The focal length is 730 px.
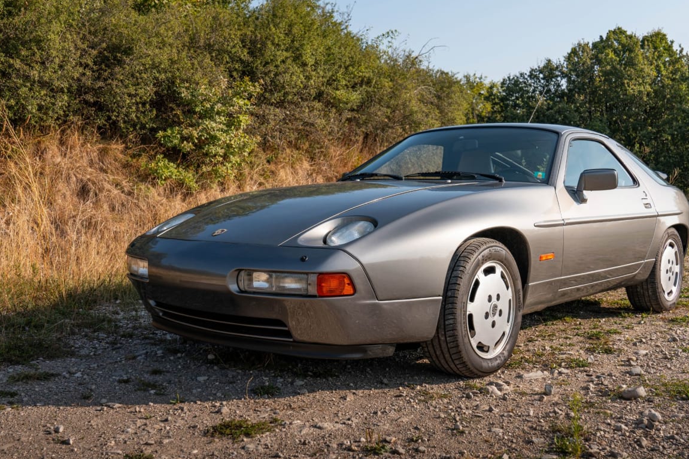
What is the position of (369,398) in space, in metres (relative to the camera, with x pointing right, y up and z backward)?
(0.12, -0.83, -3.60)

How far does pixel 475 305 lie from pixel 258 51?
35.5 feet

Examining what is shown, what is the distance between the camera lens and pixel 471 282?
375cm

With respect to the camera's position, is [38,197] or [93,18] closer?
[38,197]

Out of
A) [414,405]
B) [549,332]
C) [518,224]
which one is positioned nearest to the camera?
[414,405]

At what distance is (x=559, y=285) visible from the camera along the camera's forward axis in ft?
14.8

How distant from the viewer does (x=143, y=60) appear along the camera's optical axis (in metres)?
11.5

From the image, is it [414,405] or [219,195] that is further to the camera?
[219,195]

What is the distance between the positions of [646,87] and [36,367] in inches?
1163

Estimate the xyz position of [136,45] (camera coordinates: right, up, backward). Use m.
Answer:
(-3.18, 2.82, -11.49)

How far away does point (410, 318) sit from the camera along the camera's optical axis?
11.6ft

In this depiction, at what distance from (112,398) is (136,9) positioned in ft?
38.1

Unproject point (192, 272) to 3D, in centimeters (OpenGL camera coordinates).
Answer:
(-75, -21, -371)

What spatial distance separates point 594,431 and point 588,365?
3.64 ft

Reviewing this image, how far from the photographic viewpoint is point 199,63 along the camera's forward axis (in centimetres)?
1247

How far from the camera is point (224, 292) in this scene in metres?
3.58

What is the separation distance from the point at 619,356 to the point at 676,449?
59.9 inches

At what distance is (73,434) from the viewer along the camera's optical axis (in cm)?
317

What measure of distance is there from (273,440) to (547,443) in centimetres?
112

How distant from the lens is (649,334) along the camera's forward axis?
4899 millimetres

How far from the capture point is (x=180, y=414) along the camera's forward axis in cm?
339

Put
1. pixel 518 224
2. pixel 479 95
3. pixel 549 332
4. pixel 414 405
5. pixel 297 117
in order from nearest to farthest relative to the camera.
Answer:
pixel 414 405
pixel 518 224
pixel 549 332
pixel 297 117
pixel 479 95

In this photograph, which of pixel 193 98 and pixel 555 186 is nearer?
pixel 555 186
